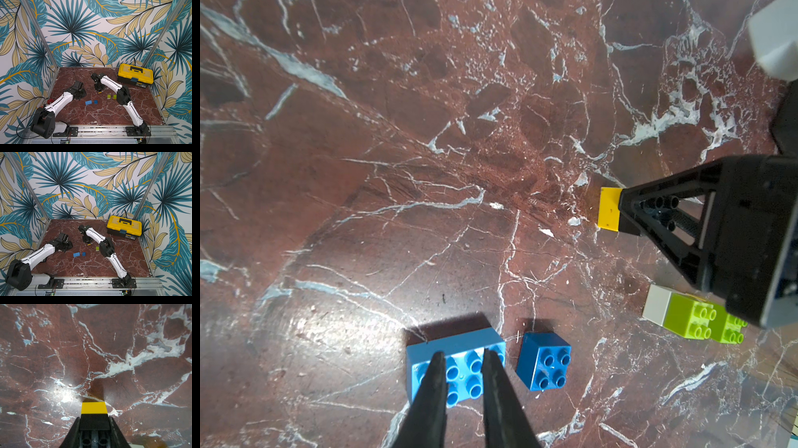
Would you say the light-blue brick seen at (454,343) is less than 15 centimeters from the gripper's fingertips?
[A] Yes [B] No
[A] Yes
